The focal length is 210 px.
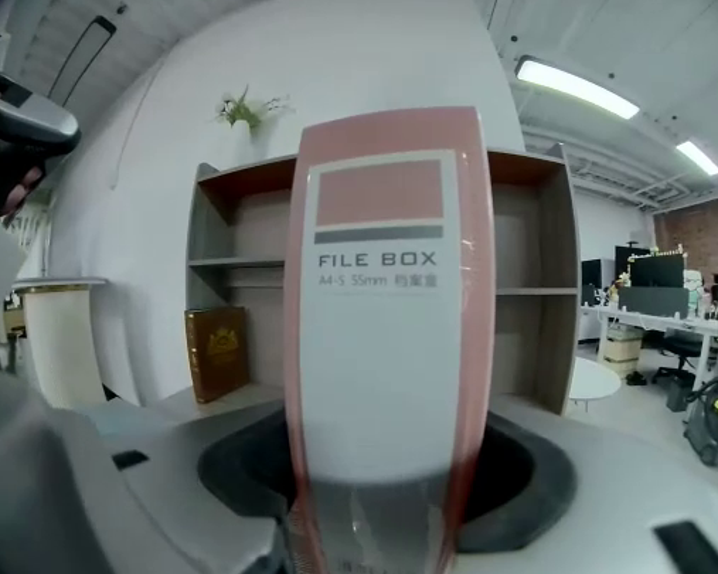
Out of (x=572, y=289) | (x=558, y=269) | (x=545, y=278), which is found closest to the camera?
(x=572, y=289)

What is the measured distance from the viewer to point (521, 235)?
0.424 m

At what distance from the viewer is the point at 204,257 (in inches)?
19.64

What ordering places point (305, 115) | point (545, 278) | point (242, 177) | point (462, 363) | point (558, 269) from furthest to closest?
point (305, 115), point (242, 177), point (545, 278), point (558, 269), point (462, 363)

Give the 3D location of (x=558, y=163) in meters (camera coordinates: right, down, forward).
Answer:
(0.400, -0.262, 0.294)

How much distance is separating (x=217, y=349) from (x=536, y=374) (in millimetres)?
789

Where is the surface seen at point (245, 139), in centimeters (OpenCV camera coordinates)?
(-32.5, -41.0, 50.7)

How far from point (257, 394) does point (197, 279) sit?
324 millimetres

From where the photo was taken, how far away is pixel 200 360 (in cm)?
42.4

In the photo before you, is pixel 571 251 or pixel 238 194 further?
pixel 238 194

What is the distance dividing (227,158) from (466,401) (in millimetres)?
693

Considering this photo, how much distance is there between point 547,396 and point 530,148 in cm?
301.5

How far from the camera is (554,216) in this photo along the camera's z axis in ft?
1.137

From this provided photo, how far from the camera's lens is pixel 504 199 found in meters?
0.432

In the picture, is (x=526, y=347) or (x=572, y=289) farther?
(x=526, y=347)

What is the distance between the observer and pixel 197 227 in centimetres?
47.3

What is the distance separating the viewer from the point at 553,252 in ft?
1.187

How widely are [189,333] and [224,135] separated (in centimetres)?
66.0

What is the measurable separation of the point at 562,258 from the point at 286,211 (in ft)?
2.168

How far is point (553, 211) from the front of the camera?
351 mm

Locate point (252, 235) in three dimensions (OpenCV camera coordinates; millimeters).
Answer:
(-294, -140, 562)

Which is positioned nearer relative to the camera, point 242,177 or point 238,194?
point 242,177

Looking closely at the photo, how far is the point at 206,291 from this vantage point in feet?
1.663
